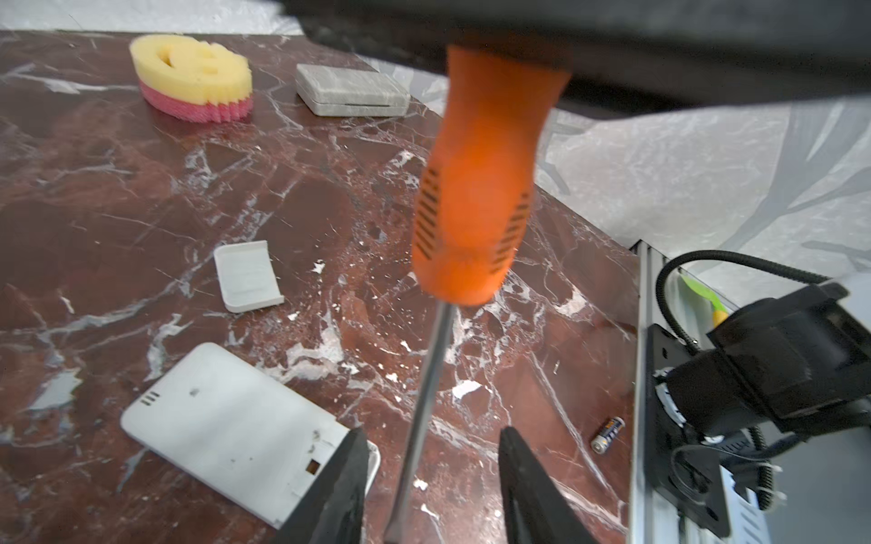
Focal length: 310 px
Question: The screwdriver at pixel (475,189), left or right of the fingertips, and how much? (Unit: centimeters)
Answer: Right 0.8 centimeters.

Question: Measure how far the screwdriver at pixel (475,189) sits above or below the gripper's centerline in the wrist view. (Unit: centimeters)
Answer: Up 7.5 centimeters.

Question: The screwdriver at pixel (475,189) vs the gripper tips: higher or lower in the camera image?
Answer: Higher.

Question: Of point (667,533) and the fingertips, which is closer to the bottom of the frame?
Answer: Point (667,533).

